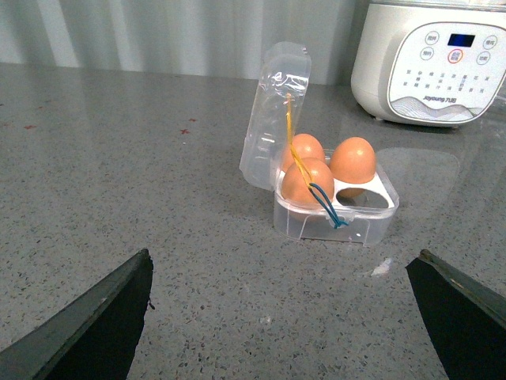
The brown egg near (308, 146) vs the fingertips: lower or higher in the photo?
Higher
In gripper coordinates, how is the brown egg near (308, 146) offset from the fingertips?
1.6 inches to the right / 1.2 inches down / 7.1 inches forward
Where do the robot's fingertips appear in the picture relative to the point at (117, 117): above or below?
Below
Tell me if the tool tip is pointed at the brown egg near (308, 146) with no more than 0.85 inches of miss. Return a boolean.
False
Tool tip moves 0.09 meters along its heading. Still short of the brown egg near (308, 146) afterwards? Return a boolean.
True
